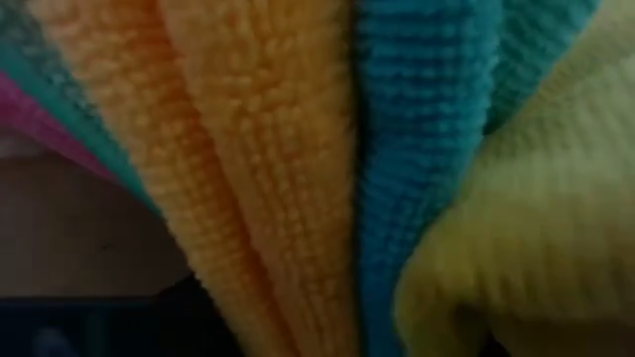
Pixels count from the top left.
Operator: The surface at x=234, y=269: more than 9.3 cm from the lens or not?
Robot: No
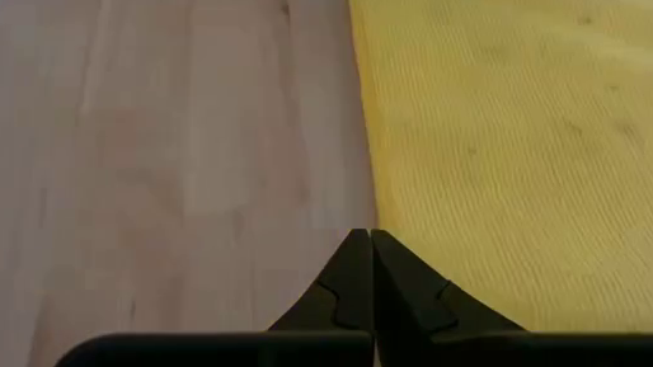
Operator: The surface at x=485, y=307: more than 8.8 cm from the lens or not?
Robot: No
